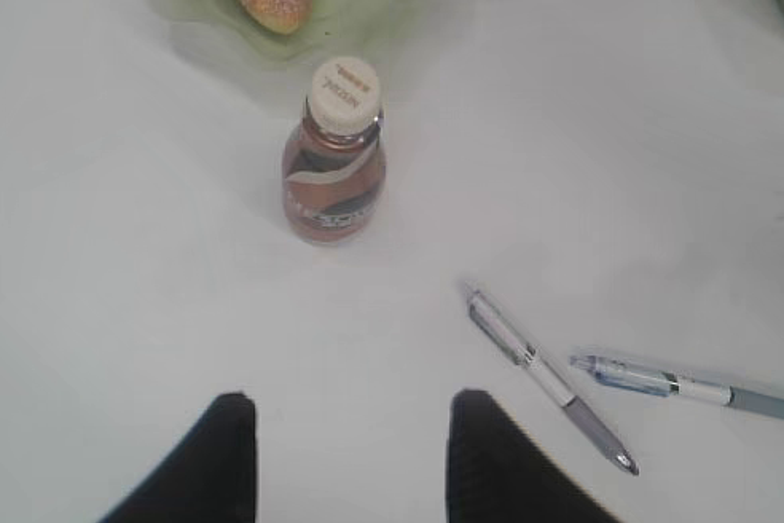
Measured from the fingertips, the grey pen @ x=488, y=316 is 36.4 centimeters away.
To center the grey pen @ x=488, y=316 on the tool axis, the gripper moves 8.6 centimeters right and 13.9 centimeters down.
